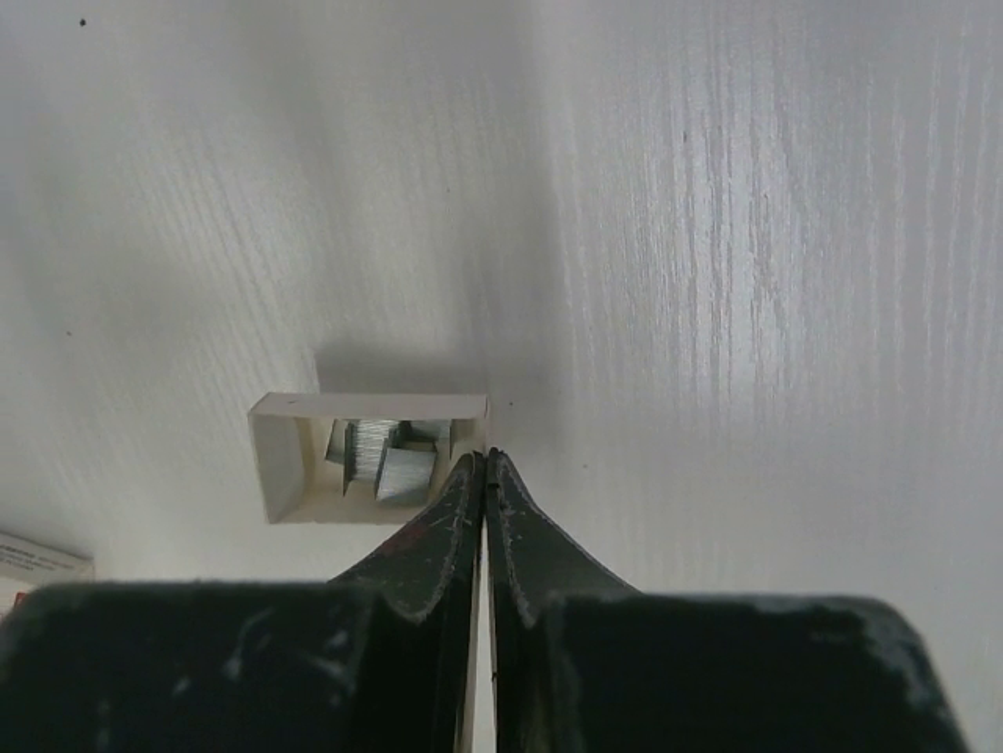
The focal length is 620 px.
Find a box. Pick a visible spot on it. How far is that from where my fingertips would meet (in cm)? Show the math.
Where the fingertips would meet: pixel (486, 465), depth ~ 14.9 cm
Box: pixel (298, 430), depth ~ 14.5 cm
Ahead = object depth - fingertip depth = 14.5 - 14.9 = -0.4 cm
Right of the fingertips ~ -4.4 cm
Down from the fingertips ~ -0.9 cm
Straight-line distance = sqrt(ahead**2 + right**2 + down**2) = sqrt((-0.4)**2 + (-4.4)**2 + (-0.9)**2) = 4.5 cm
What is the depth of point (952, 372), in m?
0.141
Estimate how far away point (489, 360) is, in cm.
15.2
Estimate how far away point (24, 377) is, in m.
0.168
